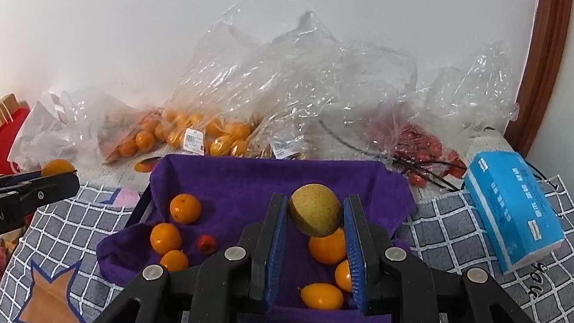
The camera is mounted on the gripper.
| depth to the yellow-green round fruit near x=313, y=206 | 11.4 centimetres |
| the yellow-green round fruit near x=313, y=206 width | 2.2 centimetres |
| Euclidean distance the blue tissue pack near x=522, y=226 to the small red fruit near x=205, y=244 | 35.6 centimetres |
